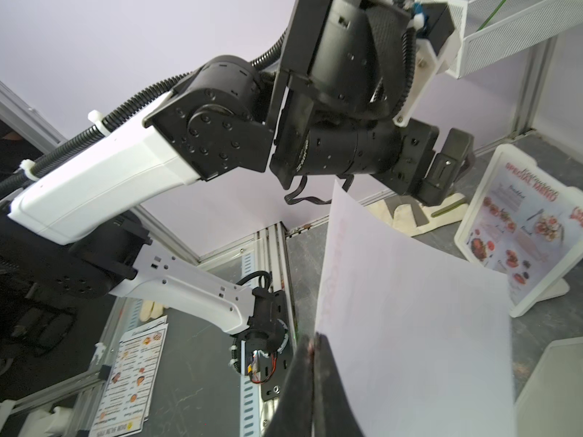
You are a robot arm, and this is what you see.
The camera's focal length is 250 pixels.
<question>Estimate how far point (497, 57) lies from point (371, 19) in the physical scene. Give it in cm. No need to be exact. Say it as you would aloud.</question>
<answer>Forty-two centimetres.</answer>
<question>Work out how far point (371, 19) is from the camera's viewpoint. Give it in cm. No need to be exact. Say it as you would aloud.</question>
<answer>Twelve centimetres.</answer>
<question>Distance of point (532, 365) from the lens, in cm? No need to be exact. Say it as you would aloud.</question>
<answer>Thirty-four centimetres.</answer>
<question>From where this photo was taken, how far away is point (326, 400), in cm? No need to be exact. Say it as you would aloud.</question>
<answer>Six centimetres.</answer>
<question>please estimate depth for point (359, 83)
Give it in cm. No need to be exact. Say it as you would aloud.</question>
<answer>Fourteen centimetres.</answer>
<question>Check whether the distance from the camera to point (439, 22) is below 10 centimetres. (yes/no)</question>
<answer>No.</answer>
